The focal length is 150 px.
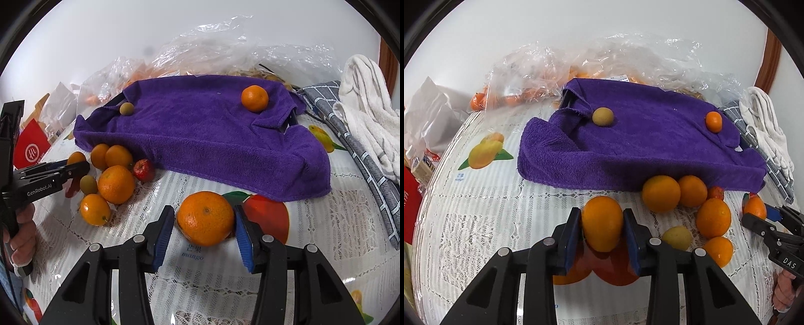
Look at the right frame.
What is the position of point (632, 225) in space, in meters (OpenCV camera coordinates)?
(0.019, 0.032, 0.089)

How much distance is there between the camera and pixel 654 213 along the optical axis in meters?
0.133

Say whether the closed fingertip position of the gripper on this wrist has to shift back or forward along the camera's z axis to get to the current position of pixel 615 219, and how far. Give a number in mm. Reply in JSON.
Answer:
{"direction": "back", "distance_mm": 31}

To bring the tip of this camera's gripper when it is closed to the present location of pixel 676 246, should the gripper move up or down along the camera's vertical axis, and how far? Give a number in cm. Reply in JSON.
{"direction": "down", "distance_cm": 2.2}

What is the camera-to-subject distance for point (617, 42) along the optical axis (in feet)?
0.828

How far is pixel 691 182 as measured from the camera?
0.124m

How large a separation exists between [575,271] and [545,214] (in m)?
0.053

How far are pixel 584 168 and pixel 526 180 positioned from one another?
0.214ft

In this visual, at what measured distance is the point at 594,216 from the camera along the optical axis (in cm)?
9.9

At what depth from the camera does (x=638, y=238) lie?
76mm

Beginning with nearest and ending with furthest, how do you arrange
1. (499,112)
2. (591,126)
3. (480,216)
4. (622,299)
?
(622,299)
(480,216)
(591,126)
(499,112)

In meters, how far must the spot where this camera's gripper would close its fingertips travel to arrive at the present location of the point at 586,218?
0.032

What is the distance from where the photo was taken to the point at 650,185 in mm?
121

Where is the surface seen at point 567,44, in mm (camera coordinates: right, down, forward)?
(-80, -297, 254)

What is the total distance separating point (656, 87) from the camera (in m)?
0.252

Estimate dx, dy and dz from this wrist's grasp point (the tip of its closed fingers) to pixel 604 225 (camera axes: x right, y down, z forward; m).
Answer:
(0.002, -0.001, -0.034)

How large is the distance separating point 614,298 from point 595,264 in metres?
0.032

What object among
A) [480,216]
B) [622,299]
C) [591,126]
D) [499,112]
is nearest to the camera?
[622,299]

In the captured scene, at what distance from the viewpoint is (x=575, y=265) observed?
0.325ft

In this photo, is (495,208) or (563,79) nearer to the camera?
(495,208)

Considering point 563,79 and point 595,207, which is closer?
point 595,207

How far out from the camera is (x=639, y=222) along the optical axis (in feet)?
0.415

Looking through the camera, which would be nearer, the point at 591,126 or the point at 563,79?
the point at 591,126

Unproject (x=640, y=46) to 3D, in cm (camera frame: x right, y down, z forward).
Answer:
(8.9, -29.2, 25.6)

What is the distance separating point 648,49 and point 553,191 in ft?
1.187

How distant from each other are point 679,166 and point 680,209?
0.143 ft

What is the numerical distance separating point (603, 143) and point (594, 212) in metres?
0.097
